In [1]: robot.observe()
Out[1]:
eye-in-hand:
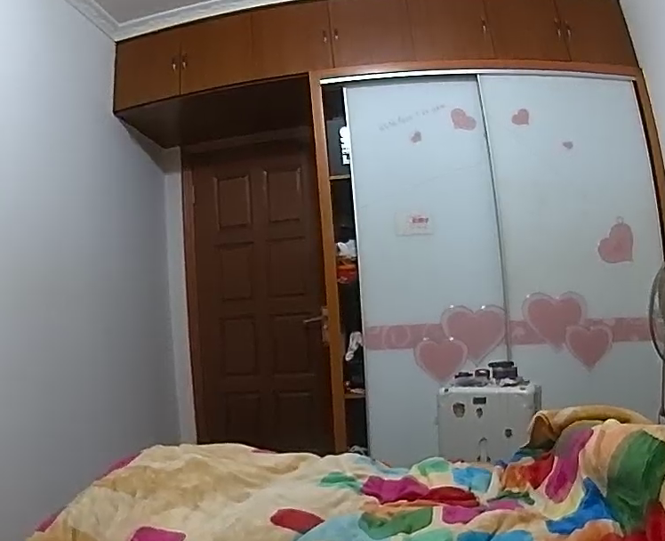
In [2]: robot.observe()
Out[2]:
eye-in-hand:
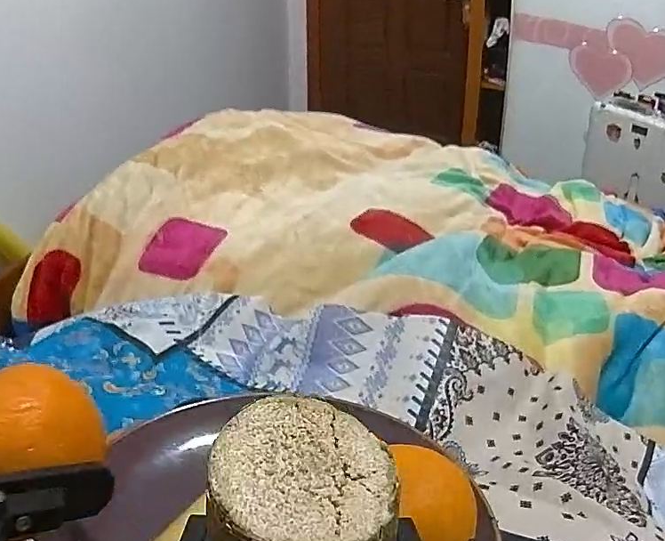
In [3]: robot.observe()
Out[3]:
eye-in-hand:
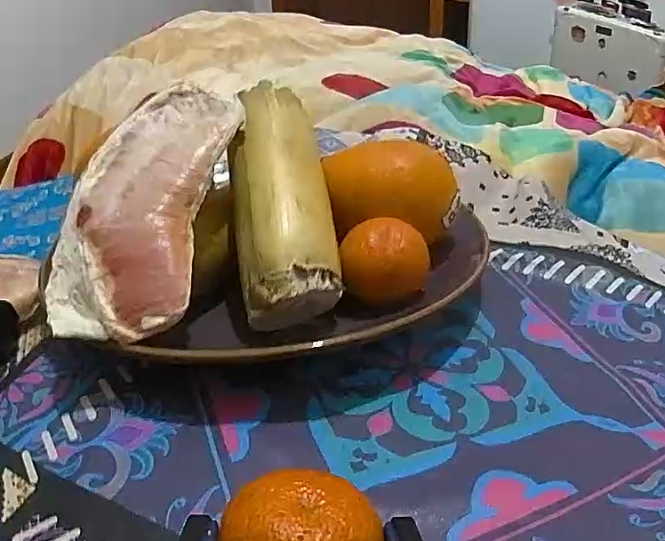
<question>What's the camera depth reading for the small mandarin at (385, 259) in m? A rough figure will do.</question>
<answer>Along the camera's viewing axis, the small mandarin at (385, 259) is 0.2 meters out.</answer>
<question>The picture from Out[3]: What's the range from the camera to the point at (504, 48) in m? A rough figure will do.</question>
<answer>The estimated depth of the point at (504, 48) from the camera is 1.8 meters.</answer>
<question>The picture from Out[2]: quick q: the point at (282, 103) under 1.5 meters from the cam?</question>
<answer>nope</answer>
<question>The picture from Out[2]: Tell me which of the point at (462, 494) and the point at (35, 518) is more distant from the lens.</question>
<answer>Between the point at (462, 494) and the point at (35, 518), the one lying at greater depth is the point at (462, 494).</answer>
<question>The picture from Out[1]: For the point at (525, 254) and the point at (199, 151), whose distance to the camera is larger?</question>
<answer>Given the point at (525, 254) and the point at (199, 151), the farther one from the lens is the point at (199, 151).</answer>
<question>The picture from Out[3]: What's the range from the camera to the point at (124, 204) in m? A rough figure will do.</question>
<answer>The camera sees the point at (124, 204) at a depth of 0.2 meters.</answer>
